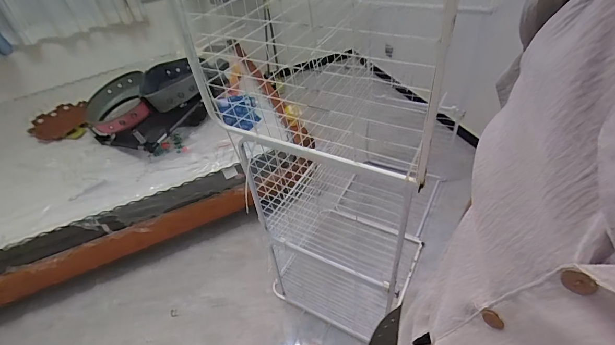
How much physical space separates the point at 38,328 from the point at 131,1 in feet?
6.283

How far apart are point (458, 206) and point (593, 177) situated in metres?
1.829

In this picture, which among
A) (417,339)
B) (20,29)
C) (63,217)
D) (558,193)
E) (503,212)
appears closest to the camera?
(558,193)

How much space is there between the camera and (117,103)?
6.292ft

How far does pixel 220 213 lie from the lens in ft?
5.853

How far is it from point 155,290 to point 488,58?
1.886m

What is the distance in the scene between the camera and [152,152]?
5.246 feet

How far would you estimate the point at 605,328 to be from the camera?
179 millimetres

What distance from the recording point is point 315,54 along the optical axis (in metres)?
1.279

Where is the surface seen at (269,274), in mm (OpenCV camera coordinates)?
(-179, 485, 1576)

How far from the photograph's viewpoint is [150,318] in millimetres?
1535

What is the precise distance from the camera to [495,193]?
272 mm

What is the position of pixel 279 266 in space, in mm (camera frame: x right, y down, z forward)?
(-141, 465, 1654)

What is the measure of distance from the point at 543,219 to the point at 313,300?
4.672 ft

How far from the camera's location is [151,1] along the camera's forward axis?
2116mm

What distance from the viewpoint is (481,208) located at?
28.5 centimetres

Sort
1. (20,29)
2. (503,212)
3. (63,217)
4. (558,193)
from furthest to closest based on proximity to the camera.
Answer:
(20,29)
(63,217)
(503,212)
(558,193)

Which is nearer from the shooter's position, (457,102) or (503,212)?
(503,212)

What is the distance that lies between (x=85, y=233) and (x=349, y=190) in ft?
4.545

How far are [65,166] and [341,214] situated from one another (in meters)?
1.466

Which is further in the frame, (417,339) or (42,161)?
(42,161)

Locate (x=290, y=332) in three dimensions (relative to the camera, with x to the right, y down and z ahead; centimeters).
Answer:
(-7.6, 71.6, 149.0)

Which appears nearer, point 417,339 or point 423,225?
point 417,339
